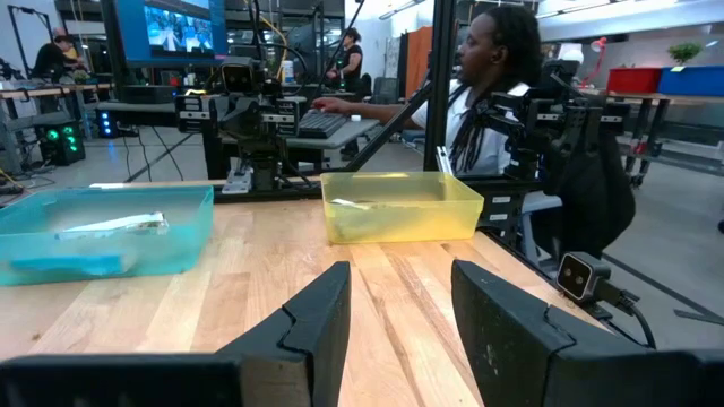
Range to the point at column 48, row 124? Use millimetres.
3263
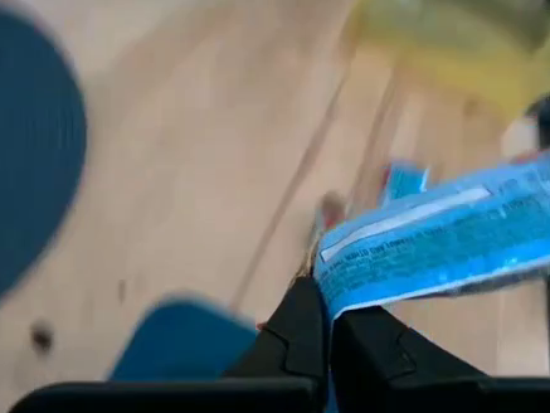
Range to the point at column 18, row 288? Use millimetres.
238
